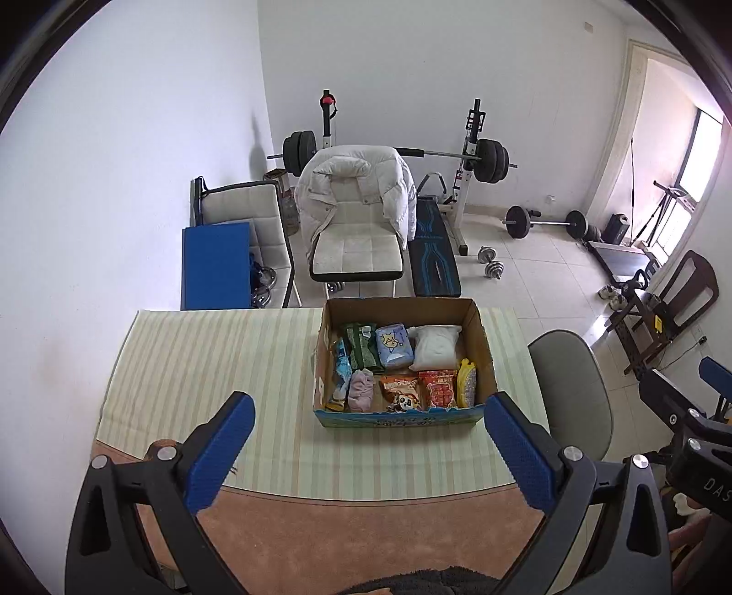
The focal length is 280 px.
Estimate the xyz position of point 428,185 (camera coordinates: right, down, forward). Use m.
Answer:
(0.470, -0.962, 2.024)

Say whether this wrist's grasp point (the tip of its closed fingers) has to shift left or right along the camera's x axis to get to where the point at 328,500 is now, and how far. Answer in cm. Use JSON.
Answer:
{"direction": "left", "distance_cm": 7.5}

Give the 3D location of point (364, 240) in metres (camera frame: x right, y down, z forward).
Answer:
(-0.021, -0.334, 1.378)

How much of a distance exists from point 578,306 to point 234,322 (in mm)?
2108

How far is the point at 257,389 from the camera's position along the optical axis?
1.910 ft

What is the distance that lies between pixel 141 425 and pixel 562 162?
2996 millimetres

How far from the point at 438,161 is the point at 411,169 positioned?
0.217 metres

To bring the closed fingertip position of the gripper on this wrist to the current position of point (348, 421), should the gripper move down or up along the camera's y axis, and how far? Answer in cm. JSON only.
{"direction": "down", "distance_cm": 17.3}

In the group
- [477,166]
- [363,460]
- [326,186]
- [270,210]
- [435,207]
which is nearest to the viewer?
[363,460]

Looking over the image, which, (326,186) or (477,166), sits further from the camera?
(477,166)

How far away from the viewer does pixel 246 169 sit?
4.844 ft

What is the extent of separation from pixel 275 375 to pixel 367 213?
3.505ft

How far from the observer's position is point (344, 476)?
0.470 metres

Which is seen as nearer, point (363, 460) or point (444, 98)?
point (363, 460)

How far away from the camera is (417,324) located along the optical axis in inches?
25.84

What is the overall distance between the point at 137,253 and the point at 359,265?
3.064 feet

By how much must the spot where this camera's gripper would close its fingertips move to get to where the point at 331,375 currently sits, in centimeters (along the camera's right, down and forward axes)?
(-8.2, 11.4, 46.5)

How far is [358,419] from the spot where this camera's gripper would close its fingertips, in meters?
0.379

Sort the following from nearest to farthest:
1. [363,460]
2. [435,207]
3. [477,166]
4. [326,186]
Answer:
[363,460] < [326,186] < [477,166] < [435,207]

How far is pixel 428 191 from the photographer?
81.18 inches

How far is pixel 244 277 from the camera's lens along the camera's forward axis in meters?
1.076

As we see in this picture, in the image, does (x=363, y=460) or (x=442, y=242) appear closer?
(x=363, y=460)

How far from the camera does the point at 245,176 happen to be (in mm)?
1479

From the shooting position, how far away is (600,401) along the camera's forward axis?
1.388ft

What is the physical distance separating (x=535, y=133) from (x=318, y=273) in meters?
1.985

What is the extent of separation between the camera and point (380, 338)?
63.2 centimetres

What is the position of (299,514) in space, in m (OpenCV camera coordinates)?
(-0.130, 0.389, 0.414)
